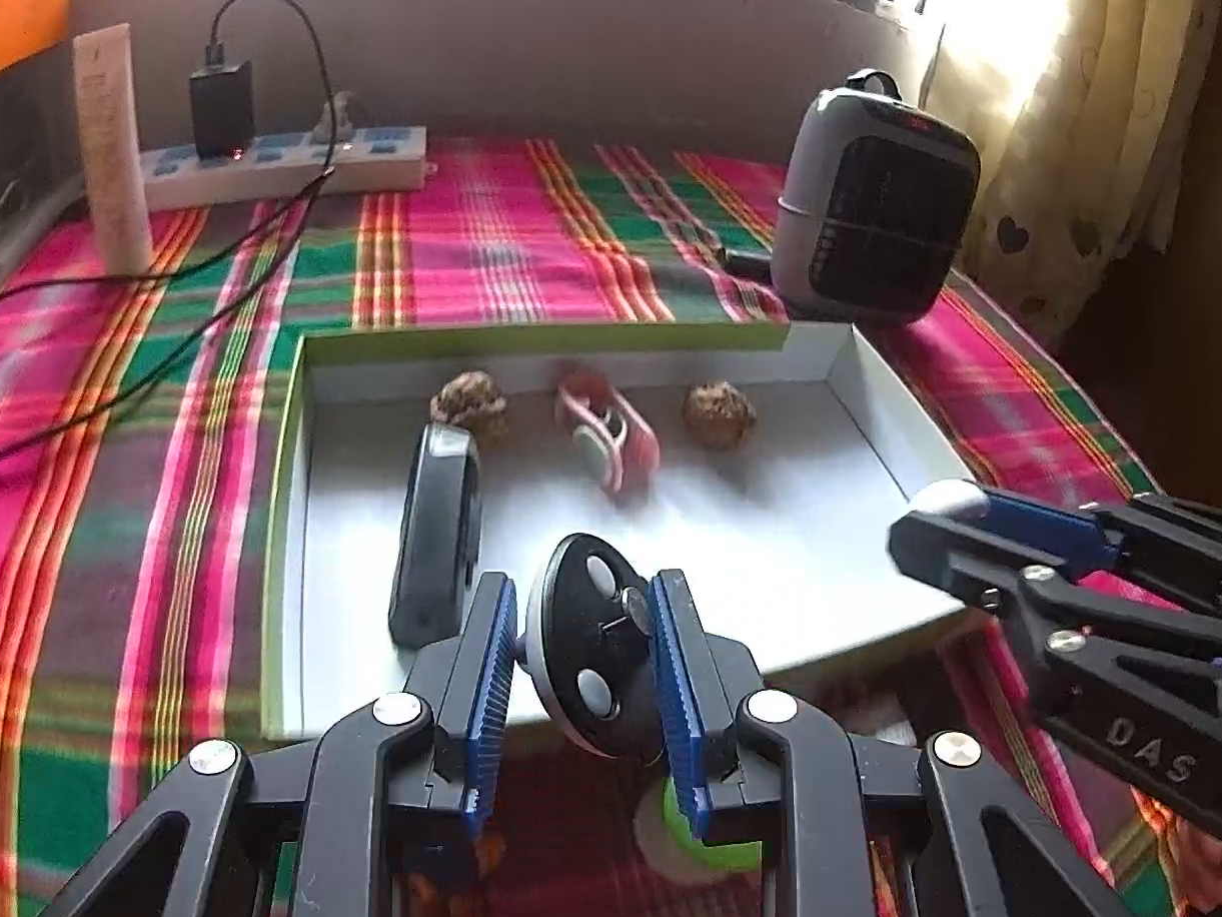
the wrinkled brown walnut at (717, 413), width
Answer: 28 mm
